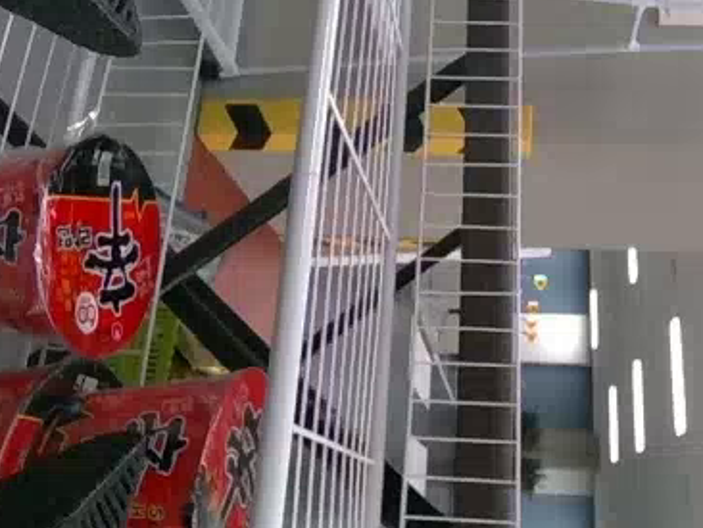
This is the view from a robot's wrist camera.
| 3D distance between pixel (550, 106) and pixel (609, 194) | 0.4 meters |
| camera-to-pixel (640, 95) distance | 1.7 meters |
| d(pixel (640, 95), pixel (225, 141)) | 1.0 meters |
